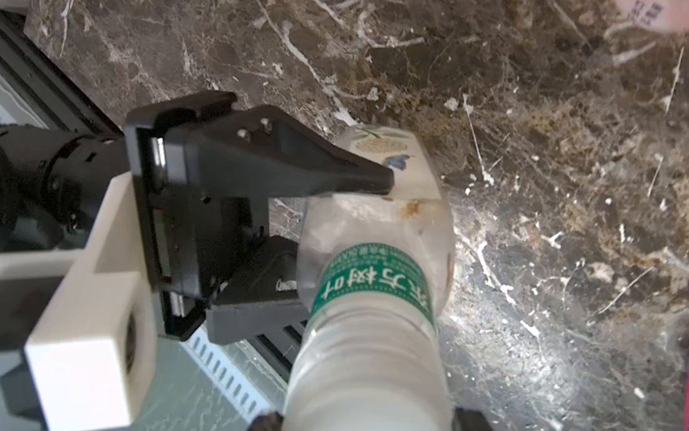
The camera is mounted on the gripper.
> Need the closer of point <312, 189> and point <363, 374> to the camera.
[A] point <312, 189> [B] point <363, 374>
B
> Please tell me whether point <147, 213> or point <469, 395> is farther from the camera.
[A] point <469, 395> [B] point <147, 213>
A
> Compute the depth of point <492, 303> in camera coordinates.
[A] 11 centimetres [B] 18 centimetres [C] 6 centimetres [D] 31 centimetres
D
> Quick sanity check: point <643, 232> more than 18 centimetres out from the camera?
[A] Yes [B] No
A
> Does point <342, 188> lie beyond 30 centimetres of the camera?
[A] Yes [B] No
B
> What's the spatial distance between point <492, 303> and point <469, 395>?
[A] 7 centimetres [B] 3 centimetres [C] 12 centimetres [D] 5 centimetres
A
